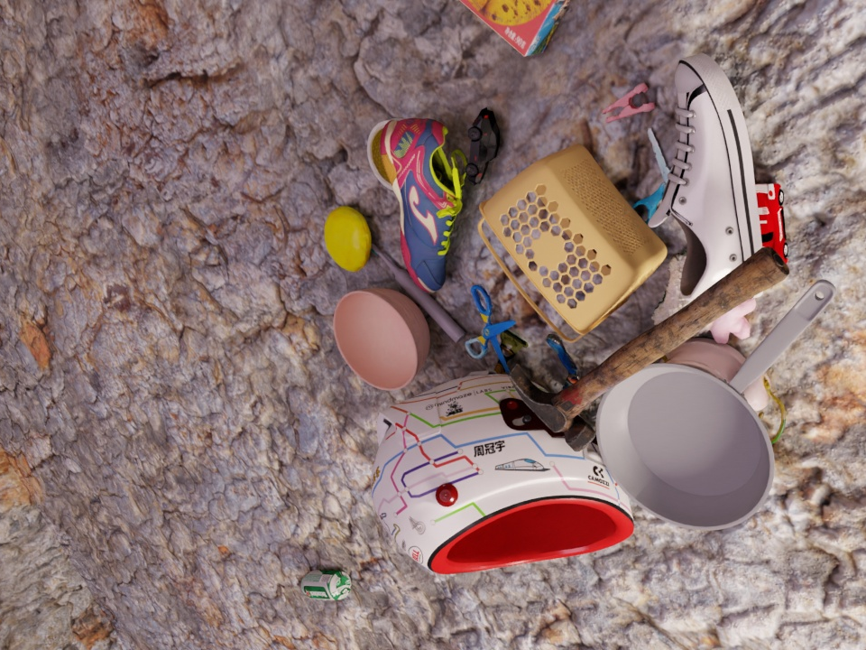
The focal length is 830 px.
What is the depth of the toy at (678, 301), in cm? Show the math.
Edge pixels: (658, 304), (751, 334)
Physical size across the view ≈ 10.5 cm
Size in the image = √((751 − 658)² + (334 − 304)²) = 98 px
Distance = focal length × physical size ÷ size in the image = 830 × 10.5 ÷ 98 = 88.9 cm
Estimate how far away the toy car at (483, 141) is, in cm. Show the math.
Edge pixels: (485, 107), (480, 182)
Physical size across the view ≈ 9.0 cm
Size in the image = √((485 − 480)² + (182 − 107)²) = 75 px
Distance = focal length × physical size ÷ size in the image = 830 × 9.0 ÷ 75 = 99.6 cm
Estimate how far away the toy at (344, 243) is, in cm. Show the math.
Edge pixels: (347, 206), (347, 270)
Physical size across the view ≈ 9.1 cm
Size in the image = 270 − 206 = 64 px
Distance = focal length × physical size ÷ size in the image = 830 × 9.1 ÷ 64 = 118.0 cm
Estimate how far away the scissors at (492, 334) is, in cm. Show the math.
Edge pixels: (472, 285), (508, 373)
Physical size across the view ≈ 12.5 cm
Size in the image = √((508 − 472)² + (373 − 285)²) = 95 px
Distance = focal length × physical size ÷ size in the image = 830 × 12.5 ÷ 95 = 109.2 cm
